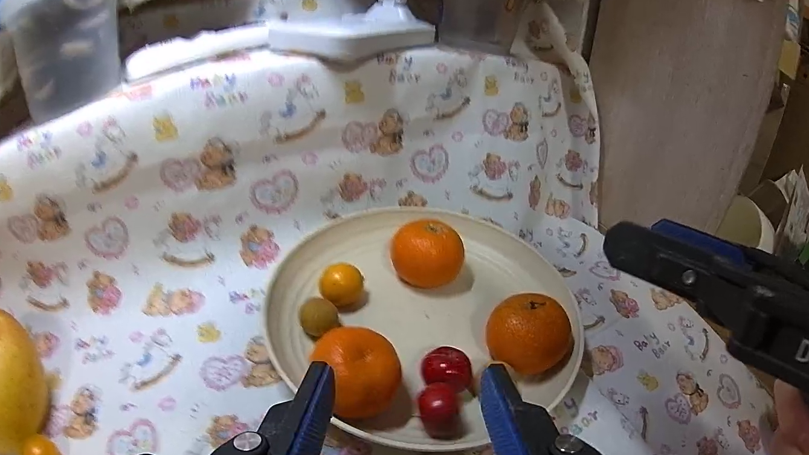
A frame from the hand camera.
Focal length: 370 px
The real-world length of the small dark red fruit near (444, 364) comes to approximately 27mm.
